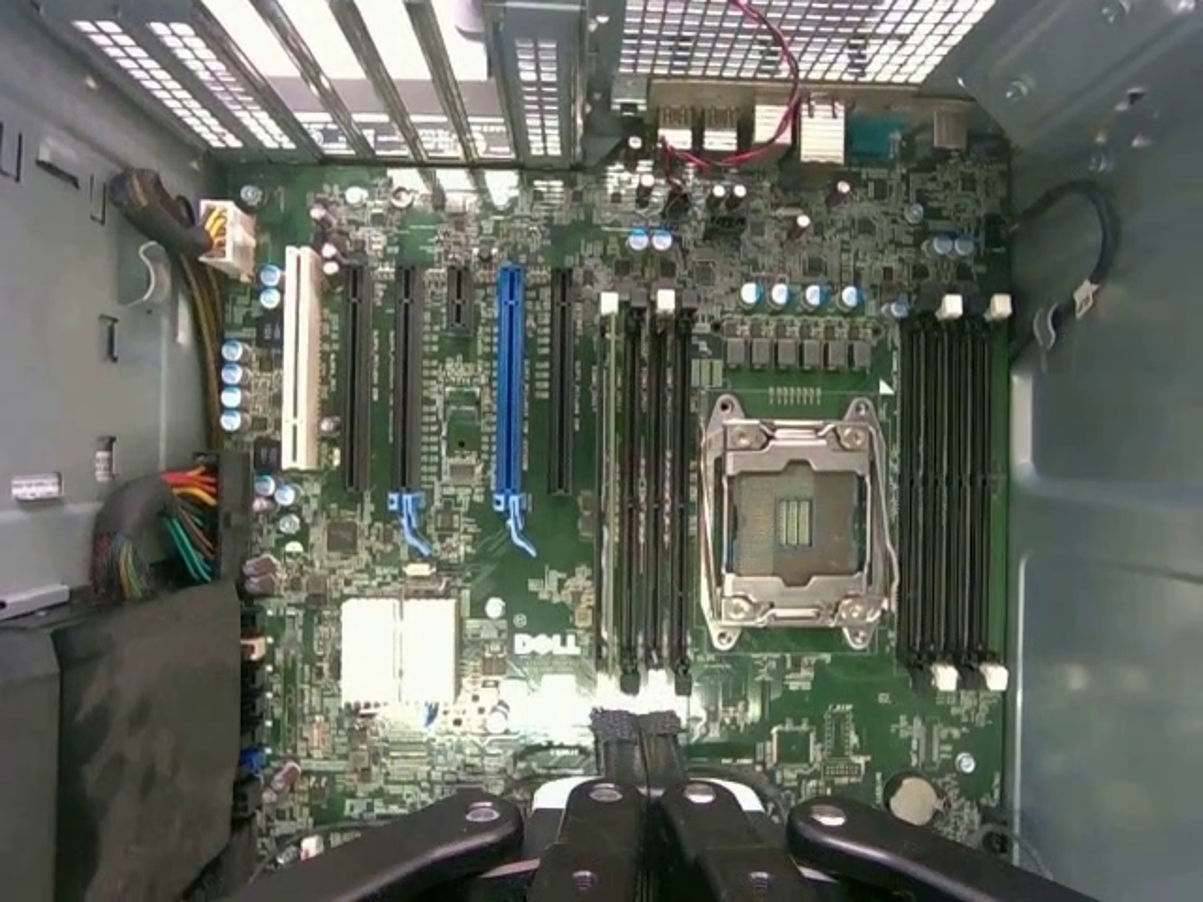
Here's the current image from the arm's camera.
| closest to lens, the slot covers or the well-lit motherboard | the slot covers |
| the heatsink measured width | 46 millimeters |
